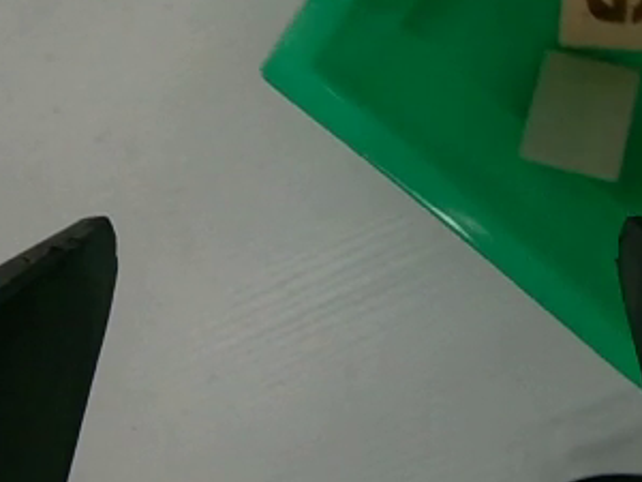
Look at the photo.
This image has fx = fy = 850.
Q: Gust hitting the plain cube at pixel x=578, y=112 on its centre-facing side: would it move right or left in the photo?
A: right
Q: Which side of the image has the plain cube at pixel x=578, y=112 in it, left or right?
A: right
